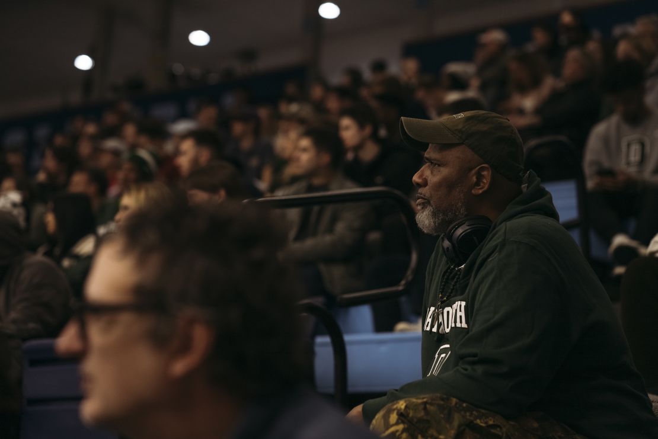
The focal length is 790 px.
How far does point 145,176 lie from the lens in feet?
18.1

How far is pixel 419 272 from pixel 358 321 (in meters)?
0.41

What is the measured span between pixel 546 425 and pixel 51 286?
2.84 metres

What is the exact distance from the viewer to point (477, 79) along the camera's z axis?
7.82m

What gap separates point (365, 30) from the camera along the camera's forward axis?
17.7 m

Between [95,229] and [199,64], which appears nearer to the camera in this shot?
[95,229]

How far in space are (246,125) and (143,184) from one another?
161 inches

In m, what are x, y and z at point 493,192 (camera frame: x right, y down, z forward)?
(0.46, -0.07, 2.21)

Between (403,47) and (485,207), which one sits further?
(403,47)

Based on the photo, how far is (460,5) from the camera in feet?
51.2

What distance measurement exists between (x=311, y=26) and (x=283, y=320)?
44.4ft

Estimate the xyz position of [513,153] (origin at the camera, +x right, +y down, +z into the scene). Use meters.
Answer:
(0.50, -0.18, 2.18)

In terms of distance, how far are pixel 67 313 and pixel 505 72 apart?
16.6 ft

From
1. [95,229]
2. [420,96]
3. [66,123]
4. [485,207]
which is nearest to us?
[485,207]

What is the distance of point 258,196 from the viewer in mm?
5707

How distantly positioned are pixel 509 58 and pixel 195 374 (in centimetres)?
587

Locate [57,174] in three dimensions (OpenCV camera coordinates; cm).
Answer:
(-245, -41, 720)

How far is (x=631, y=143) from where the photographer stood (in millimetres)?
4785

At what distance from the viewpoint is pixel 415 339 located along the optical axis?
3.25 metres

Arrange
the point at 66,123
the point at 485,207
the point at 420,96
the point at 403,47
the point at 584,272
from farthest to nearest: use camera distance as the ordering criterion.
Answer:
the point at 66,123, the point at 403,47, the point at 420,96, the point at 485,207, the point at 584,272

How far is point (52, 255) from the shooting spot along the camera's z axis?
18.4ft

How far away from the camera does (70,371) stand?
3381mm
